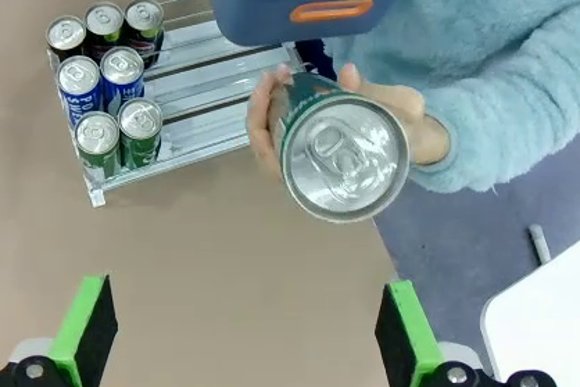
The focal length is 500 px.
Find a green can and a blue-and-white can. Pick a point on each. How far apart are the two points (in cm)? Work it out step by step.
Green can: at (142, 114), depth: about 57.0 cm
Blue-and-white can: at (122, 63), depth: about 58.5 cm
Difference in the image plane: about 6.9 cm
Depth difference = 58.5 - 57.0 = 1.5 cm
Straight-line distance = sqrt(difference in the image plane^2 + depth difference^2) = sqrt(6.9^2 + 1.5^2) = 7.1 cm
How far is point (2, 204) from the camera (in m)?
0.64
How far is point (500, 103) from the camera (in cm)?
47.1
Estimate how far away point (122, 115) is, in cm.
56.5
